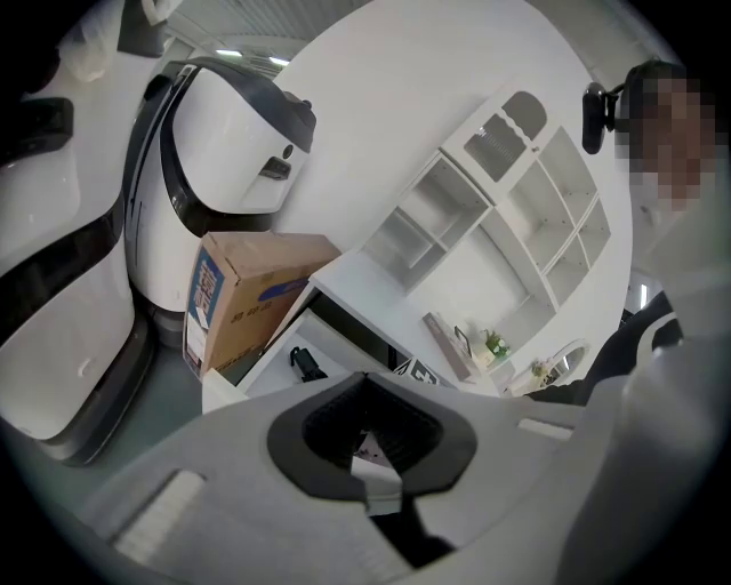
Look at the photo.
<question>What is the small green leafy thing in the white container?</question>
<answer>It is a potted plant.</answer>
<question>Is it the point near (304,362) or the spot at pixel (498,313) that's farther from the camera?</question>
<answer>the spot at pixel (498,313)</answer>
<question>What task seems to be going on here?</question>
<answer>A gripper seems to be working at a white desk with an open drawer, perhaps putting something in or taking something out.</answer>
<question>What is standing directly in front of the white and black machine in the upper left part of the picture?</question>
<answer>a cardboard box</answer>
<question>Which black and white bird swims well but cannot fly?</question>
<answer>a penguin</answer>
